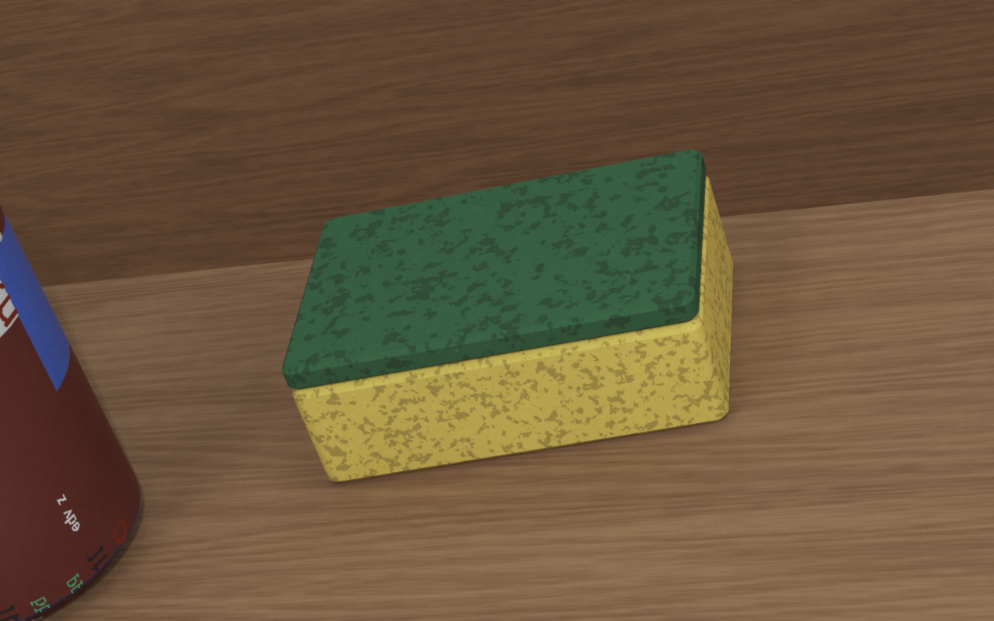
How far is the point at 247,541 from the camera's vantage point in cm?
51.2

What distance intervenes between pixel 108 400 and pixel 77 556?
0.261 feet

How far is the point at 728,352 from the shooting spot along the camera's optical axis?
510 millimetres

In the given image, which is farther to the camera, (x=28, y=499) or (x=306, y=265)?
(x=306, y=265)

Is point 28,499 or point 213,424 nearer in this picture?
point 28,499

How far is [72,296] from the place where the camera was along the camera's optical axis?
623 mm

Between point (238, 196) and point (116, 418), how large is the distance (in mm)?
374

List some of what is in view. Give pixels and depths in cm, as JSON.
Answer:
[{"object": "sponge", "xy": [516, 320], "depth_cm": 48.9}]

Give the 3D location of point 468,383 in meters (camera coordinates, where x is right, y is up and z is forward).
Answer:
(-0.006, -0.016, 0.495)

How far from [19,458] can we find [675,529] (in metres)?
0.141

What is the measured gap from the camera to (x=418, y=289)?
0.510m

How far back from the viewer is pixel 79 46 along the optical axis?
2.971 feet

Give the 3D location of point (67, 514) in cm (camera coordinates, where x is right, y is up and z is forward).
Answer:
(-9.5, -4.5, 49.9)

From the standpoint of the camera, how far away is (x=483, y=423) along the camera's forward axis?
50.2cm

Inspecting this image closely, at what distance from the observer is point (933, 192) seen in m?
0.851

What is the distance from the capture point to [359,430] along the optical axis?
1.662 ft

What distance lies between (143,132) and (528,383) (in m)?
0.466
